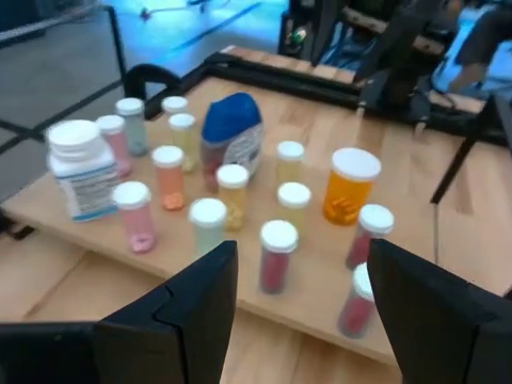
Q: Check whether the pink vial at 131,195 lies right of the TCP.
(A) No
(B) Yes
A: A
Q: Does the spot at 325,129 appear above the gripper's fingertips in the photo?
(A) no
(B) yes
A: B
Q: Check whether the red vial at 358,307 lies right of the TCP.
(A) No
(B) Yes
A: B
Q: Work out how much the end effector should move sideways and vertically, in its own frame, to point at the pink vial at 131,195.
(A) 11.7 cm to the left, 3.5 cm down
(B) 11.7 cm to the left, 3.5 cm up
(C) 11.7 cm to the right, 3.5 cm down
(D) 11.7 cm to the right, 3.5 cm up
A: A
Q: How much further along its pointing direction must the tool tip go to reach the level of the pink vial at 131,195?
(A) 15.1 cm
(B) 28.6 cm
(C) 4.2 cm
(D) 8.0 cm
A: A
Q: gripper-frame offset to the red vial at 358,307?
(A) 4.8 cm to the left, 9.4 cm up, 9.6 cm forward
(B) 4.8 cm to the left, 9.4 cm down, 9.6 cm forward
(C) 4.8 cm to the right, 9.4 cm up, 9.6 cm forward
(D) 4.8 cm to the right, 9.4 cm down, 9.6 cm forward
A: D
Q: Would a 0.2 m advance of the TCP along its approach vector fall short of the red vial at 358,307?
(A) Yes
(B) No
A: B
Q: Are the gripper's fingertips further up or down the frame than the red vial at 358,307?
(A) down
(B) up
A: B
